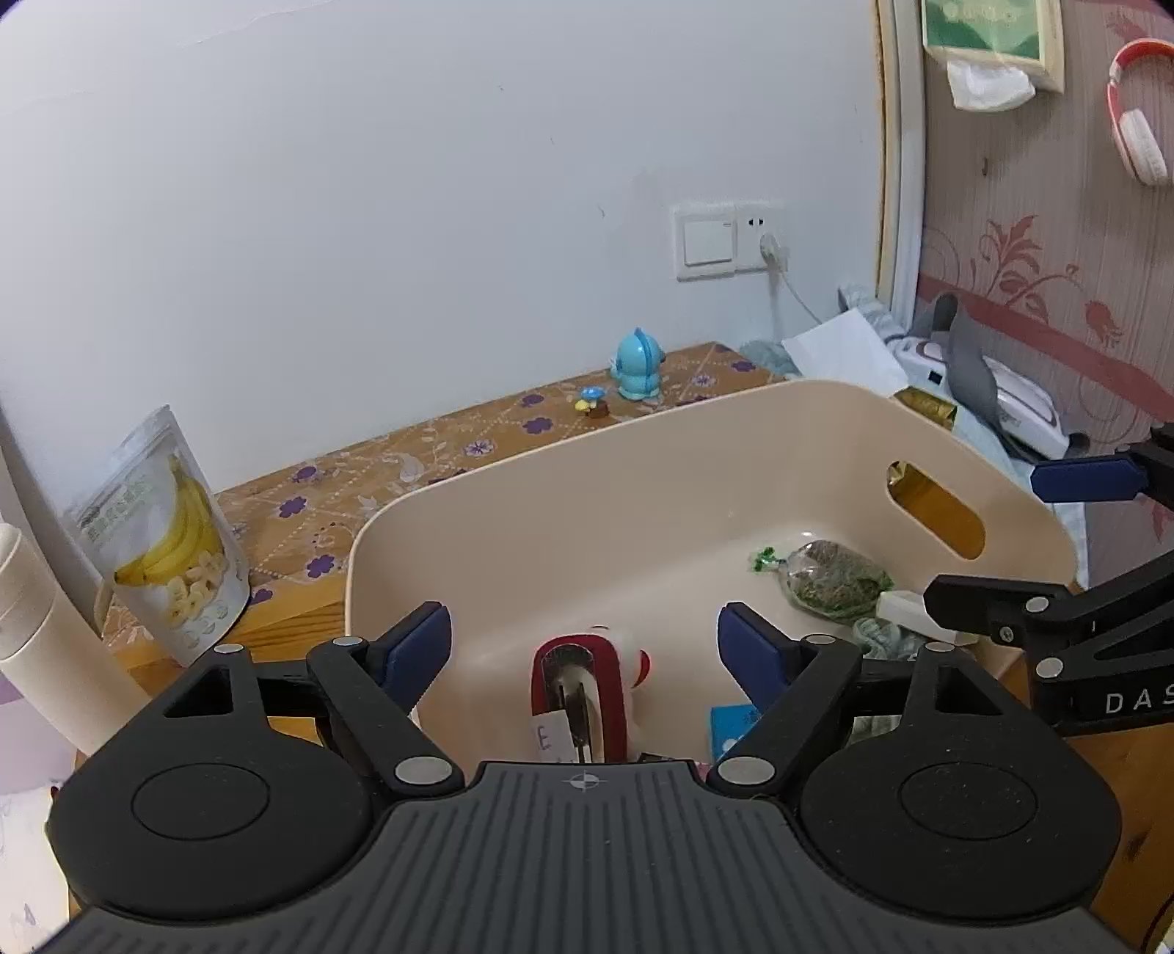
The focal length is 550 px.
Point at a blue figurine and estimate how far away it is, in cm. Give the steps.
Position in the image: (637, 362)
Opposite edges: (632, 400), (642, 330)
Span in pixels = √((642 − 632)² + (400 − 330)²) = 71 px
Actual span ≈ 7.2 cm
Distance = focal length × actual span ÷ span in pixels = 550 × 7.2 ÷ 71 = 55.8 cm
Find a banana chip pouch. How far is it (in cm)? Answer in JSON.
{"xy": [152, 528], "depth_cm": 28.2}
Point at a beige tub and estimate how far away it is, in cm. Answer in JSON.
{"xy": [637, 525], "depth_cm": 31.3}
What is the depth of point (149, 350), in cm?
39.1
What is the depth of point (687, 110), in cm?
49.7
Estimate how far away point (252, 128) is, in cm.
34.0
